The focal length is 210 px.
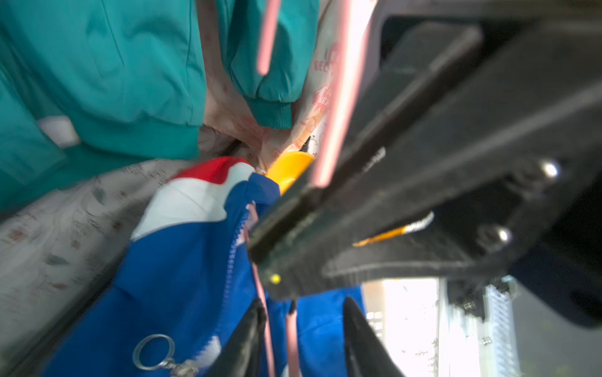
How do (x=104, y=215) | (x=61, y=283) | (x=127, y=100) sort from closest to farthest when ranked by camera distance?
1. (x=127, y=100)
2. (x=61, y=283)
3. (x=104, y=215)

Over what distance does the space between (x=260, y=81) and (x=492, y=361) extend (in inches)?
20.37

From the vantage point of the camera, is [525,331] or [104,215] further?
[525,331]

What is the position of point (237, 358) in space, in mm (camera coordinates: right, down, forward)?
(-19, 48, 63)

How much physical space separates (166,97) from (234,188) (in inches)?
4.11

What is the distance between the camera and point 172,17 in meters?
0.175

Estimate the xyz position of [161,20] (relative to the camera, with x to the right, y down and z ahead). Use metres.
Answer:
(-0.115, -0.129, 0.172)

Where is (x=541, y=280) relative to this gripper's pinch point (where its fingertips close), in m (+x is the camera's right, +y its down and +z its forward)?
(0.073, -0.024, -0.032)

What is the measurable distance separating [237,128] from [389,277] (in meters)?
0.378

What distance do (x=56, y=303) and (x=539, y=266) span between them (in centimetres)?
42.3

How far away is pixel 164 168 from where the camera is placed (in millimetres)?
380

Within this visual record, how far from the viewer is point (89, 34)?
0.149 metres

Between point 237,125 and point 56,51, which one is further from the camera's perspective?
point 237,125

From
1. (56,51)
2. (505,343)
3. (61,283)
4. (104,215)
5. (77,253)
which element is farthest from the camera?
(505,343)

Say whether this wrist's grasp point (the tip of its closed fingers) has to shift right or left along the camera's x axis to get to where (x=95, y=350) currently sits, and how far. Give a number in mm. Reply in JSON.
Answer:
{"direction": "left", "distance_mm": 118}

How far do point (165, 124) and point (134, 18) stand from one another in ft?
0.271

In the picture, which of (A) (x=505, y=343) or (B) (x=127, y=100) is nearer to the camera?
(B) (x=127, y=100)

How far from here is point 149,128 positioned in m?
0.210

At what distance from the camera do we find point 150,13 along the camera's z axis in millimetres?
166

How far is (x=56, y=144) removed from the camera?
0.192 metres

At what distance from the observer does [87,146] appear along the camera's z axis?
0.218 m

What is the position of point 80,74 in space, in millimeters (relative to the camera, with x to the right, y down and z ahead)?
(-165, -79, 157)

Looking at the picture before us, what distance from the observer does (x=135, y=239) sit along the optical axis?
0.557 feet

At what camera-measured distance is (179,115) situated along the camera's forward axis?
0.221 meters

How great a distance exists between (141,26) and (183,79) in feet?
0.152

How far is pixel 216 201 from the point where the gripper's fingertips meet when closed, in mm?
144

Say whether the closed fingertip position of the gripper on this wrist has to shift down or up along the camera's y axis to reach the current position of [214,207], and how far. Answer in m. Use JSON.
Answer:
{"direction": "up", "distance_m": 0.033}
